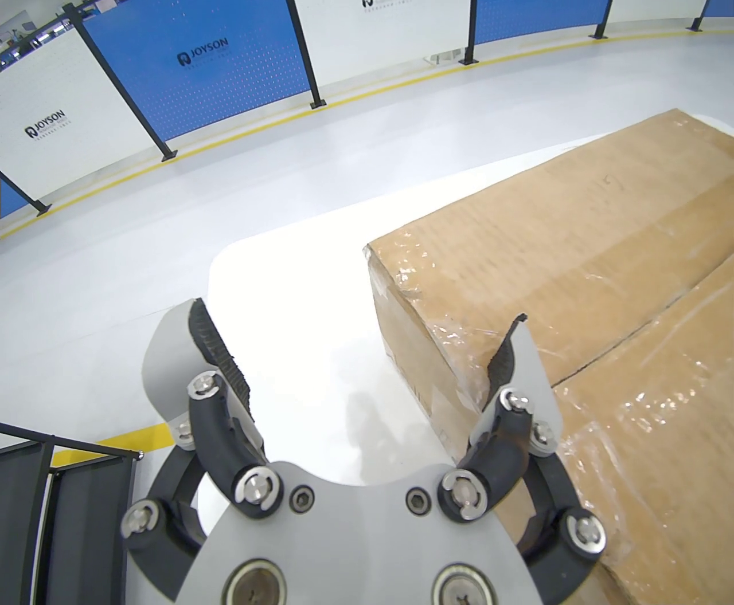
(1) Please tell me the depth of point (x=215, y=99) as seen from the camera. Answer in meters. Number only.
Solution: 2.145
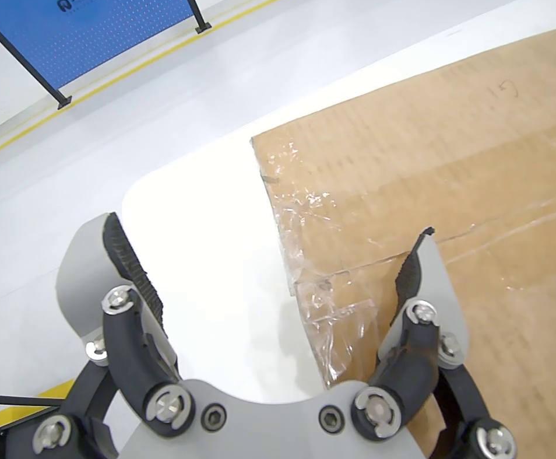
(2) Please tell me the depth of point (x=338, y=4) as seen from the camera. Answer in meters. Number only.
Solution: 2.001
